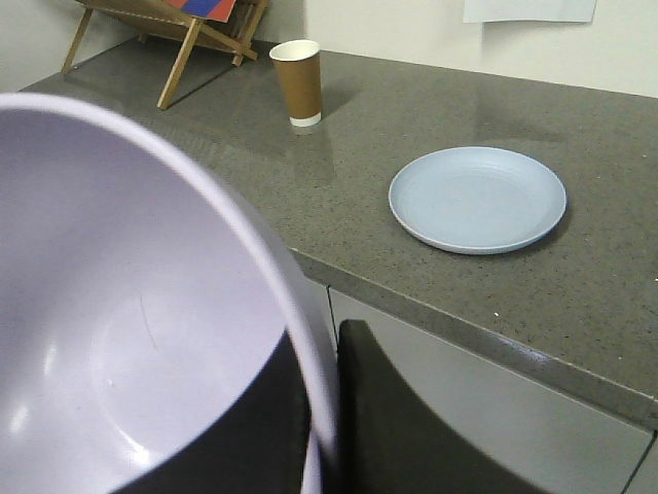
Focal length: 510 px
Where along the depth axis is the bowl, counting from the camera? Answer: ~15.8 centimetres
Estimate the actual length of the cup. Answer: ~15.2 centimetres
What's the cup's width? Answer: ~7.3 centimetres
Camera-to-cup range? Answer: ~87.9 centimetres
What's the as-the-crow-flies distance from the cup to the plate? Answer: ~37.7 centimetres
